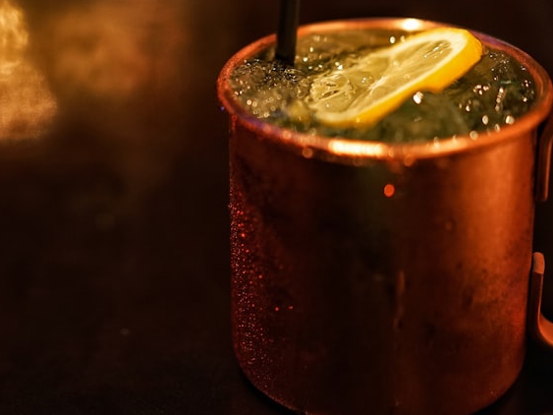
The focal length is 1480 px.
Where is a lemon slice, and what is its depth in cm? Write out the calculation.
Location: (393, 77)
Edges: (312, 110), (479, 41)
Apparent size = √((479 - 312)² + (110 - 41)²) = 181 px
Actual size ≈ 4.9 cm
Depth = focal length · actual size / apparent size = 1480 · 4.9 / 181 = 40.1 cm
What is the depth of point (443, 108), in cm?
38.5
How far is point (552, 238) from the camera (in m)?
0.480
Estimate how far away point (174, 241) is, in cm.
49.3
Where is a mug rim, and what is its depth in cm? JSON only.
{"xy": [382, 148], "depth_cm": 36.2}
